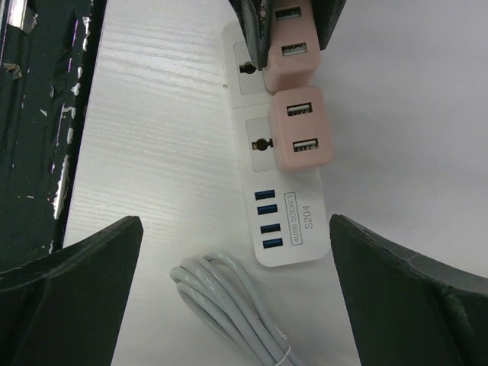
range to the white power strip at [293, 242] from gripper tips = 2.9 inches
